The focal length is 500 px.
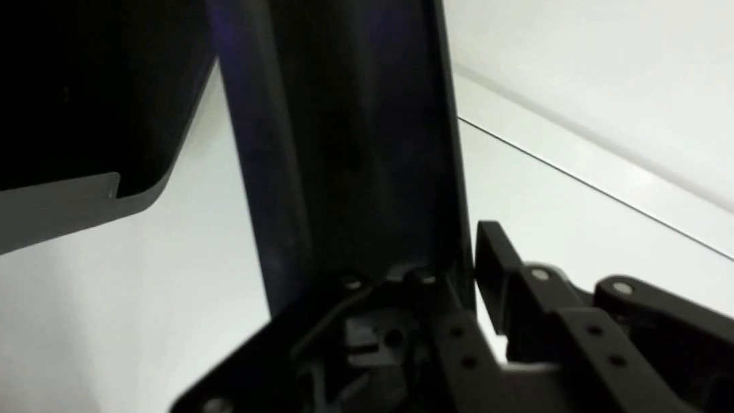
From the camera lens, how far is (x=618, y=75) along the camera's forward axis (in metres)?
0.58

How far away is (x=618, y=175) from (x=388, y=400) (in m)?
0.56

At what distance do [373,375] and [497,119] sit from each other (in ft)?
1.75

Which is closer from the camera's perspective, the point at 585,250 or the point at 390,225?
the point at 390,225

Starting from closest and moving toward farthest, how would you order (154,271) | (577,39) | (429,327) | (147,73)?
(429,327)
(147,73)
(577,39)
(154,271)

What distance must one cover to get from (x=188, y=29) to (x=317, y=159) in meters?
0.35

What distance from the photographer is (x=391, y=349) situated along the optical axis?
0.12 m

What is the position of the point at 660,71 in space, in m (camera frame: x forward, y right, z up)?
(0.569, 0.340, 0.157)

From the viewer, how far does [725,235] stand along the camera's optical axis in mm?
583

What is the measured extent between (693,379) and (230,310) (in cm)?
65.6

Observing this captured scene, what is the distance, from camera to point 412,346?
0.405 feet

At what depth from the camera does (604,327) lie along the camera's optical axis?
9.8 centimetres

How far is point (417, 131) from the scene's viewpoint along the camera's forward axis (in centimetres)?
17.1

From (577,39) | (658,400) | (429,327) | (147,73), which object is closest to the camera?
(658,400)

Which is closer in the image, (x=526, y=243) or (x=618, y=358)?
(x=618, y=358)

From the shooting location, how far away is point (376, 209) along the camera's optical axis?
0.17m

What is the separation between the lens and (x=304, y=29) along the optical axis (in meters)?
0.16

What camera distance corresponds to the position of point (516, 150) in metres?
0.61

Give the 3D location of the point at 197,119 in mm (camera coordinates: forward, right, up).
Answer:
(648, -221, 113)

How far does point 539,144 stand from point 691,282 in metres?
0.25

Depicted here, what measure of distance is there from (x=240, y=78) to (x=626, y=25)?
56.5 centimetres

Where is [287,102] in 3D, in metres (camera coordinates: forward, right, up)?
(0.156, -0.025, 0.033)

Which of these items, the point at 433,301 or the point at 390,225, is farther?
the point at 390,225
